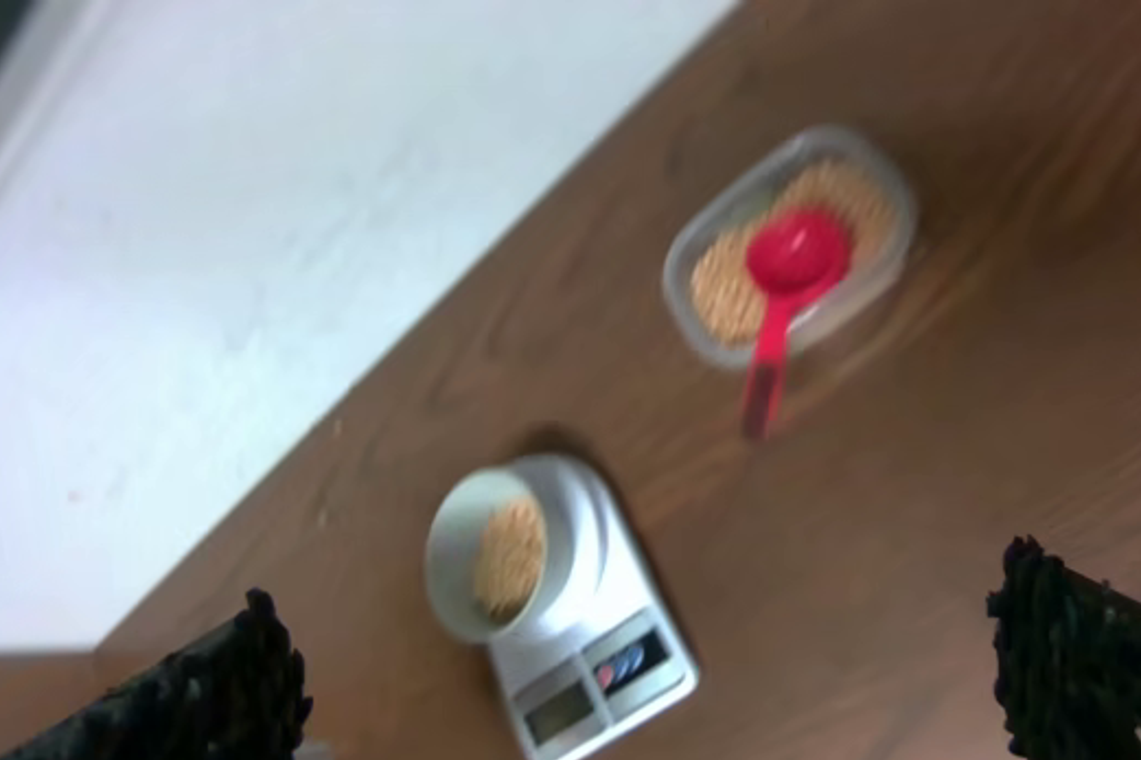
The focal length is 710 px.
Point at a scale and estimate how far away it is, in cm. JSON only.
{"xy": [592, 658], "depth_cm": 51.4}
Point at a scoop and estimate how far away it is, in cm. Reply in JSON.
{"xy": [800, 244], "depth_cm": 45.8}
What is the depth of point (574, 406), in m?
0.611
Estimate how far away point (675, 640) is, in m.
0.485
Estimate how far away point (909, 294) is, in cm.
47.4
